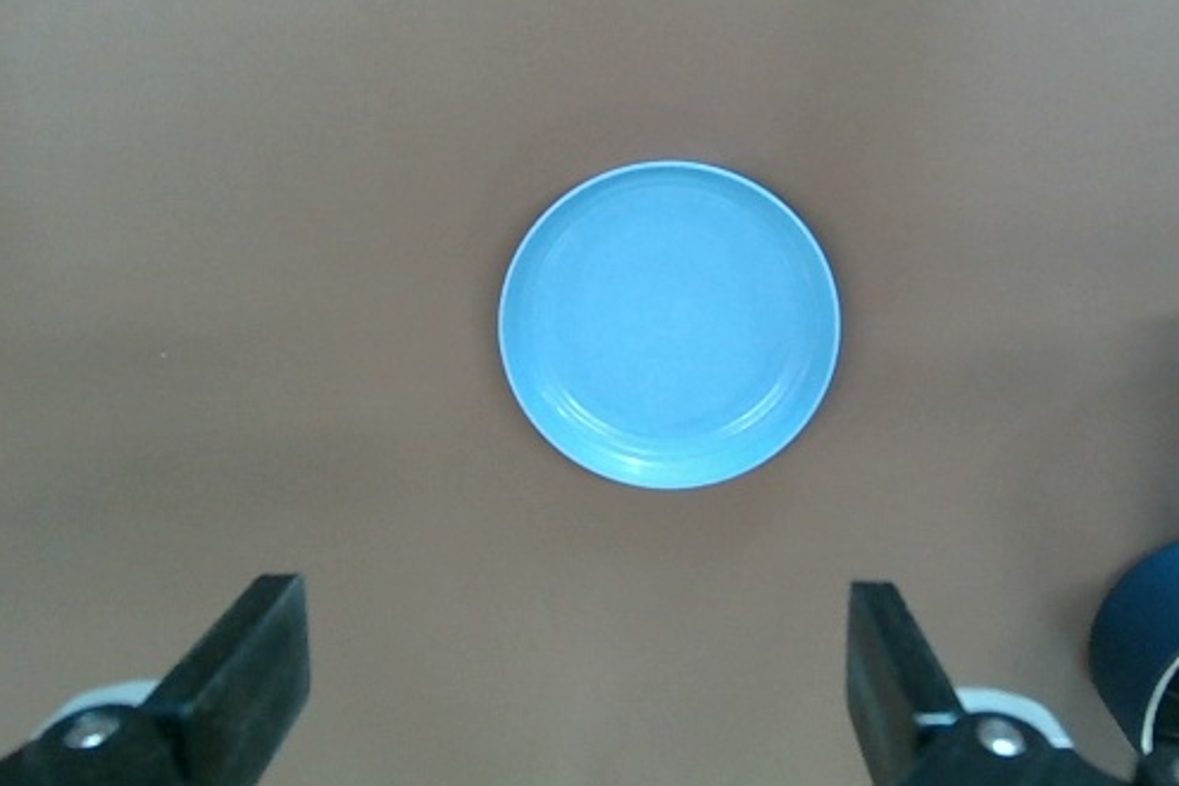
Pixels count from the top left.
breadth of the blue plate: 0.20 m
